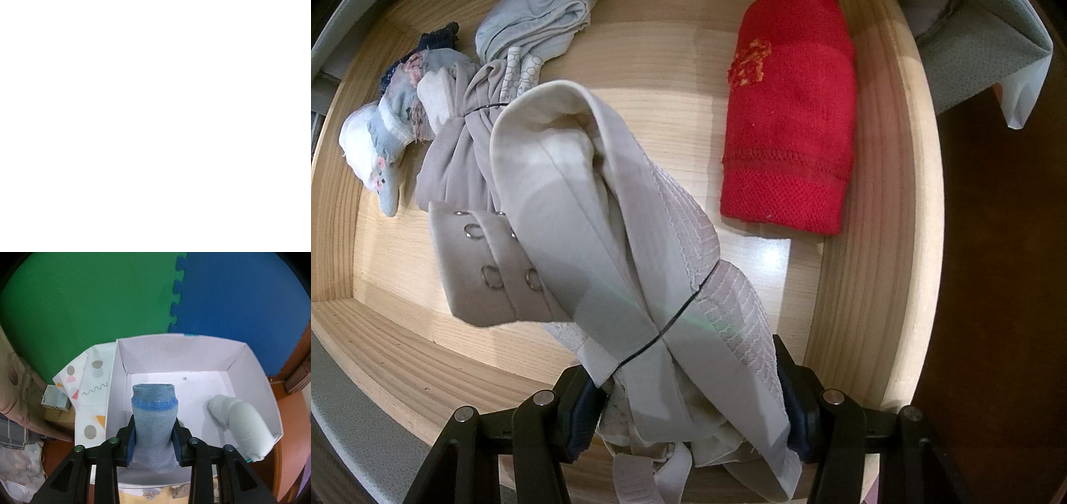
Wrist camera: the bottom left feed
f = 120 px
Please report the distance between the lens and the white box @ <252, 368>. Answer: 21.4 centimetres from the camera.
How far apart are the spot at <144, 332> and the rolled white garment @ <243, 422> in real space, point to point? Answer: I'd say 37.5 centimetres.
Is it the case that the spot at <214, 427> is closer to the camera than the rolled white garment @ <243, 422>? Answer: no
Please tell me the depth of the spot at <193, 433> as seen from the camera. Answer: Close to 24.0 centimetres.
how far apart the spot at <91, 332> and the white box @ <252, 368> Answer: ~49.2 centimetres
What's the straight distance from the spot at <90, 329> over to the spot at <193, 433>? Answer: Best guess: 43.2 centimetres.
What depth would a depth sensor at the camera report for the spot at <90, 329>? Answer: Looks like 33.1 centimetres.
